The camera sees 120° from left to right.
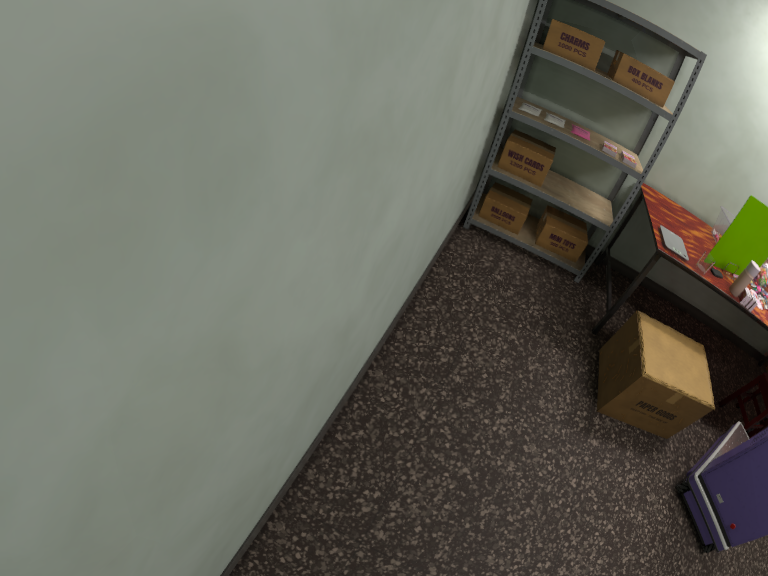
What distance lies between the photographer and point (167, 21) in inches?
6.95

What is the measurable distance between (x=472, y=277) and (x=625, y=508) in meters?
1.56

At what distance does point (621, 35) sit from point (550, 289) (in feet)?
5.57

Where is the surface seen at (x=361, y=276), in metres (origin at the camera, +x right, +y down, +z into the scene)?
(-0.057, -0.029, 0.923)

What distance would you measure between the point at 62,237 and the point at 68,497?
288 mm

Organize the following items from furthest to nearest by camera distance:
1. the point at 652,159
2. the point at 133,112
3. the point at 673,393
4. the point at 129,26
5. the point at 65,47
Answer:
1. the point at 652,159
2. the point at 673,393
3. the point at 133,112
4. the point at 129,26
5. the point at 65,47

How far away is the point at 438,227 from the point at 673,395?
1.47 meters

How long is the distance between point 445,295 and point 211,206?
1.77 m

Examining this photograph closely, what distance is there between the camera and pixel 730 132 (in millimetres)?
1415

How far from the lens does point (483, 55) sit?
1029mm

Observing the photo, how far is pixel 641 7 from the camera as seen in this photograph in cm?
129.0

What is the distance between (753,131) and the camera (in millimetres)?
1303

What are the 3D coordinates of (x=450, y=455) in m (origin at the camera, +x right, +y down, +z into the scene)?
(0.280, 0.704, 1.413)

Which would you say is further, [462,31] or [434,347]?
[434,347]

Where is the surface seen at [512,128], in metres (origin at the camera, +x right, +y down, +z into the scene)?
(0.876, -1.087, 2.230)

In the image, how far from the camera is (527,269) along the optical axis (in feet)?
7.49

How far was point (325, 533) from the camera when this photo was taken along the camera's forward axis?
113.1 centimetres

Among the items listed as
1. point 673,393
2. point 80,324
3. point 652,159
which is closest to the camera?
point 80,324

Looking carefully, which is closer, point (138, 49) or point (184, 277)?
point (138, 49)

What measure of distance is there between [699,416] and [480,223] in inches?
71.94

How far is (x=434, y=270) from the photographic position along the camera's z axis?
2.13 m

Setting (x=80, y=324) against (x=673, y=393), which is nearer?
(x=80, y=324)

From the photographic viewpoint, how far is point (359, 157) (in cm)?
58.8
